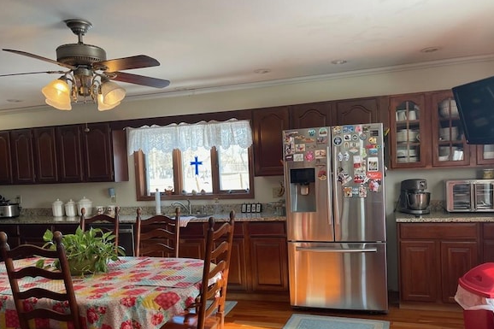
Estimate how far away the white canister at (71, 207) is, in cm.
488.7
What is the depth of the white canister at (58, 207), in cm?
493.4
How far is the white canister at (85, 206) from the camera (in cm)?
488.3
